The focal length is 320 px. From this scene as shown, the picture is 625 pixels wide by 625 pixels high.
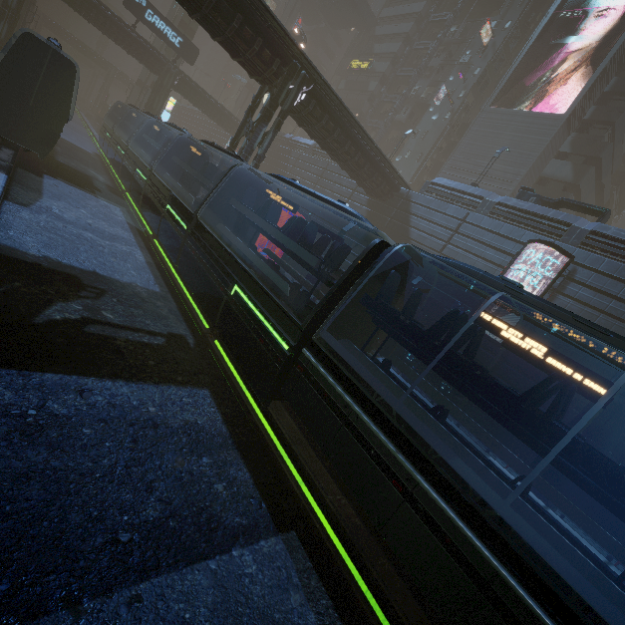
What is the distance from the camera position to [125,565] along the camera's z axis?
4357 mm

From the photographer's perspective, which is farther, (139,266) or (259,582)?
(139,266)

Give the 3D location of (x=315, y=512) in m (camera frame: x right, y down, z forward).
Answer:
(0.06, 4.35, 6.91)

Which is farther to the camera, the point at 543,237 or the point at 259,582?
the point at 543,237

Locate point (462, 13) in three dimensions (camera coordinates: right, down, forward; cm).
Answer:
(2191, -4381, 4694)

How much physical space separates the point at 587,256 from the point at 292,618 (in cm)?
2248

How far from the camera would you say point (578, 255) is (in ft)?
61.2

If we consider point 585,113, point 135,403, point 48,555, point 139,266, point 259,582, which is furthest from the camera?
point 585,113

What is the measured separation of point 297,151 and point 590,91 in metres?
30.7

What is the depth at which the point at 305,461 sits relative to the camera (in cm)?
740

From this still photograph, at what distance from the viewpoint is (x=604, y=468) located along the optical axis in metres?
3.76

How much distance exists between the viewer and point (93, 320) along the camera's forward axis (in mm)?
8711

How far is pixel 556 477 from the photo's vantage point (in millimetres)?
6896

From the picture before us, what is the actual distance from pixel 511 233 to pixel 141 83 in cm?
6243

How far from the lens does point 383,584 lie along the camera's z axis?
560 centimetres

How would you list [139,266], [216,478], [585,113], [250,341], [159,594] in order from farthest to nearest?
[585,113] → [139,266] → [250,341] → [216,478] → [159,594]

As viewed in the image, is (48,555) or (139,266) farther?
(139,266)

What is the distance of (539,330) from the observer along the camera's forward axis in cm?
1913

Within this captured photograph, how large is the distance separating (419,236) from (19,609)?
26990 mm

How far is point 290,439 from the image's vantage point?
782cm

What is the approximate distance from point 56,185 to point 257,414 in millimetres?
17472

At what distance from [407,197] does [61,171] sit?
25100 millimetres

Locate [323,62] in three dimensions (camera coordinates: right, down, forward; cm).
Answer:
(228, -5224, 6688)
